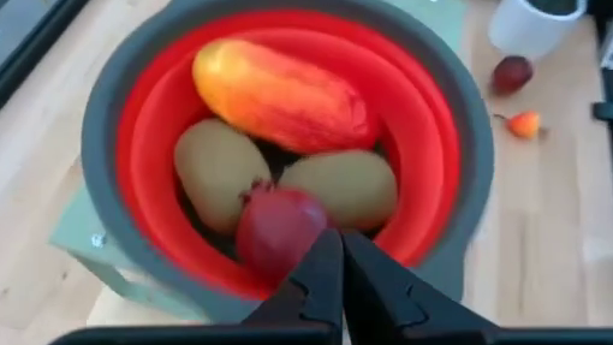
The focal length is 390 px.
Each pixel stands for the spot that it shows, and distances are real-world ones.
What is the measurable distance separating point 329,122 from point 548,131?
407 mm

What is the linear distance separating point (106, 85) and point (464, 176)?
0.185 metres

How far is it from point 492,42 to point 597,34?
0.604 ft

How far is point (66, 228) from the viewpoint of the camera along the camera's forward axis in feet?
0.766

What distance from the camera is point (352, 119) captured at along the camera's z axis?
233mm

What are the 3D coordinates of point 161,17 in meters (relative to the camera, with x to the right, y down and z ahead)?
(-0.081, -0.086, 0.215)

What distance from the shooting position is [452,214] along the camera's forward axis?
0.190m

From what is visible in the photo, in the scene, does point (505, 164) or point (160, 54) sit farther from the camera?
point (505, 164)

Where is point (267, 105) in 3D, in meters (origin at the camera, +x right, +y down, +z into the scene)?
(-0.022, -0.037, 0.216)

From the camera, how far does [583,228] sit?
1.448 ft

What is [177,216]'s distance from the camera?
0.669 ft

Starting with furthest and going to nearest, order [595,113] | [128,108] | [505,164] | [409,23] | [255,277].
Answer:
[595,113]
[505,164]
[409,23]
[128,108]
[255,277]

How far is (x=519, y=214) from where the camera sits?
443mm

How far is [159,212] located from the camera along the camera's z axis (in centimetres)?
19.6

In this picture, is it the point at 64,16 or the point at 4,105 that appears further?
the point at 64,16

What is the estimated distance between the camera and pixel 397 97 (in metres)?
0.247

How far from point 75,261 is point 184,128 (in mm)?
229

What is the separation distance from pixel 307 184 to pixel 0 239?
34.7 cm

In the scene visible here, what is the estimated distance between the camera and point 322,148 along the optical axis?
23.3cm

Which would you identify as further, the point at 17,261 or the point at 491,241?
the point at 491,241

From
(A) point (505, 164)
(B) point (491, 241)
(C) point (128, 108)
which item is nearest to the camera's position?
(C) point (128, 108)

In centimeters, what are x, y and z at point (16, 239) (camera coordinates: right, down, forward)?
(-28.6, 6.6, 37.5)

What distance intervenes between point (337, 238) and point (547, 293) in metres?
0.403
